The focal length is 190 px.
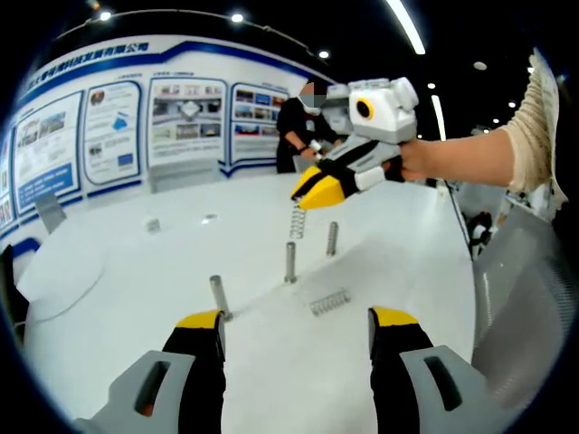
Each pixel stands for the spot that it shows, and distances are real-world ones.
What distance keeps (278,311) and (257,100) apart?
8.610 ft

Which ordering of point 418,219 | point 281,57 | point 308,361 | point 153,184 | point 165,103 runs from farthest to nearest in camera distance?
point 281,57, point 165,103, point 153,184, point 418,219, point 308,361

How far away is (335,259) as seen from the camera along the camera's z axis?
31.1 cm

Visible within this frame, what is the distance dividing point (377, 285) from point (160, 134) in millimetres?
2183

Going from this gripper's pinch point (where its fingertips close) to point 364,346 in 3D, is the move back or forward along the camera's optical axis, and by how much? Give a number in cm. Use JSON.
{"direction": "forward", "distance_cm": 3.6}

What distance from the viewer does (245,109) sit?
209.2cm

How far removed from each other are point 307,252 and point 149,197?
0.82m

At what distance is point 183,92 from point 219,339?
7.606 feet

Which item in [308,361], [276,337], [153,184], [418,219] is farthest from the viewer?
[153,184]

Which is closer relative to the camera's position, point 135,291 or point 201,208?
point 135,291

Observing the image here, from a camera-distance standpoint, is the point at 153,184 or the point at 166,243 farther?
the point at 153,184

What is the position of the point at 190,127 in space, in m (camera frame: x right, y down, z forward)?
(-1.120, -1.022, 1.709)

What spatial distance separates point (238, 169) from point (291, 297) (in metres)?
2.33

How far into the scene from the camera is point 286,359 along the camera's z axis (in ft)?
0.47

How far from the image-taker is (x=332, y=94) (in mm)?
2402

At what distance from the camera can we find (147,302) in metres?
0.18

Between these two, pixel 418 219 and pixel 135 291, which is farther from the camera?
pixel 418 219

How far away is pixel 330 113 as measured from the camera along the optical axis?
3200mm

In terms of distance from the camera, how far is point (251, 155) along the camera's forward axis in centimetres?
238.2

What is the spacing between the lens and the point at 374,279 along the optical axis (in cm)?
25.6

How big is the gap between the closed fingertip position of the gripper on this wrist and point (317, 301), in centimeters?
11.1

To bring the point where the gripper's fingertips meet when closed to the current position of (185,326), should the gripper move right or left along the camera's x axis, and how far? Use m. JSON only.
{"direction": "left", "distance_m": 0.057}

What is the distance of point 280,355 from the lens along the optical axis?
14.7 centimetres

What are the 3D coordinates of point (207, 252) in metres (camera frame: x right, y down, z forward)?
(-0.152, 0.056, 0.316)

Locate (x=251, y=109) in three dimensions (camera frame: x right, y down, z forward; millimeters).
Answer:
(-539, -1439, 2143)

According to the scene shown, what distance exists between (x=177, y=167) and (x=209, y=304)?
94.0 centimetres

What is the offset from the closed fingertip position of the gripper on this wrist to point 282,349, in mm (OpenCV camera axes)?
(-13, 64, 39)
